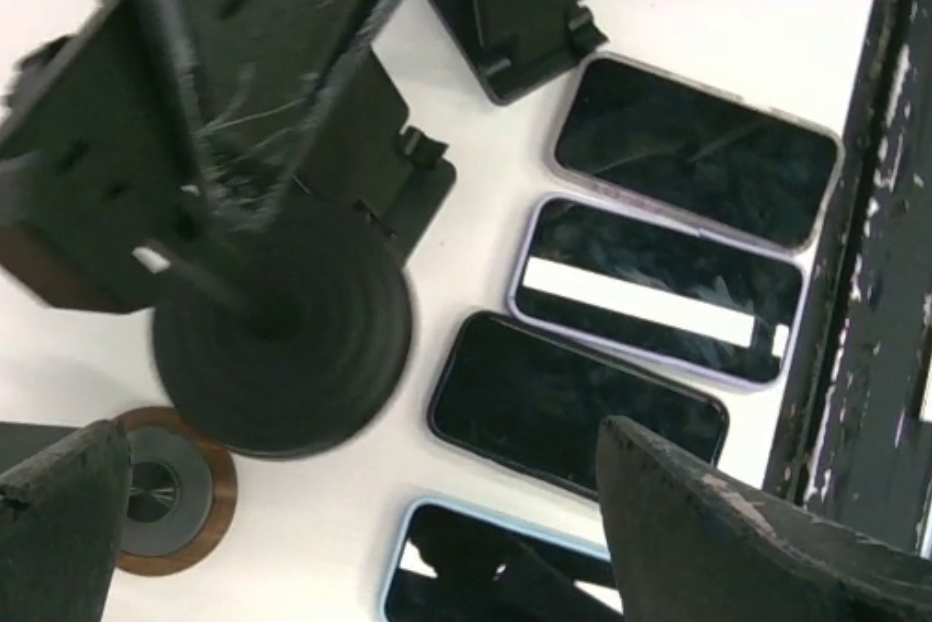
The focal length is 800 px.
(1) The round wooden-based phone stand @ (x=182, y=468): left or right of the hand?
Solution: Left
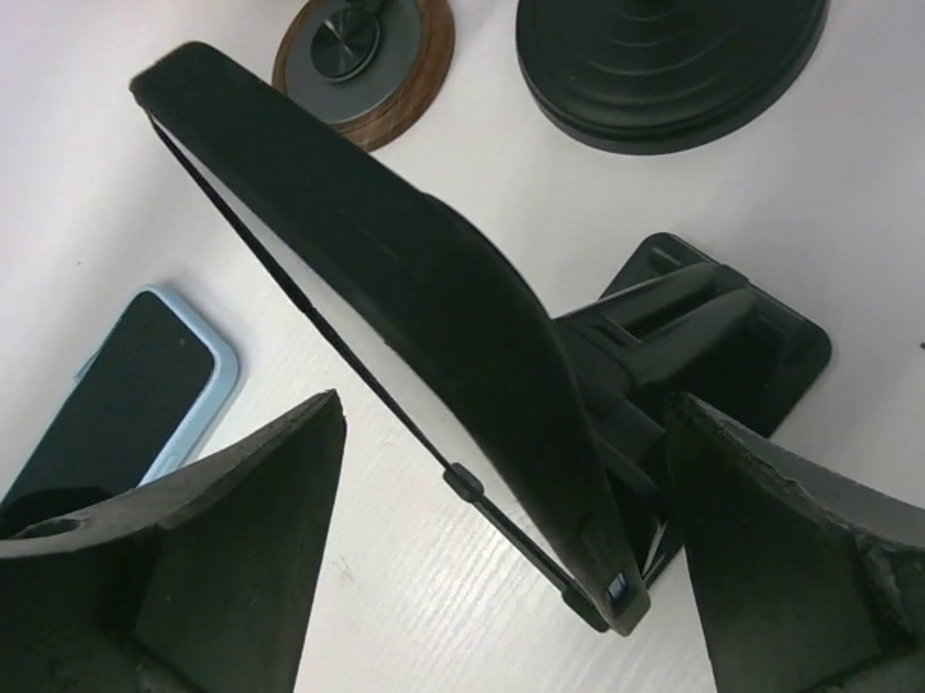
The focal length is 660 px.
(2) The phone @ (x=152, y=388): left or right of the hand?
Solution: Left
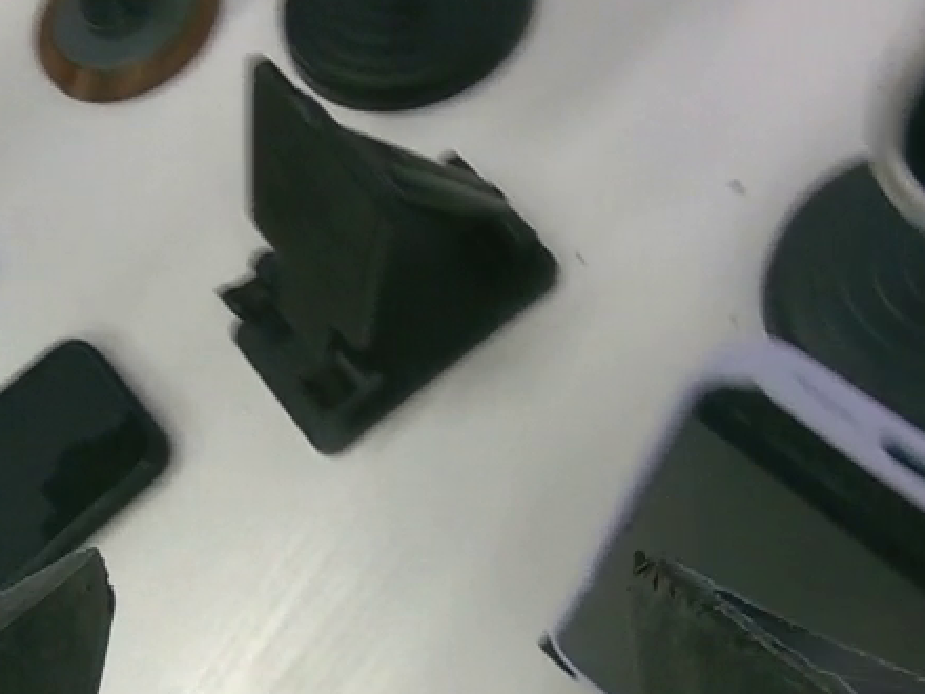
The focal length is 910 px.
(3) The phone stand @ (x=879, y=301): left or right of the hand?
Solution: Right
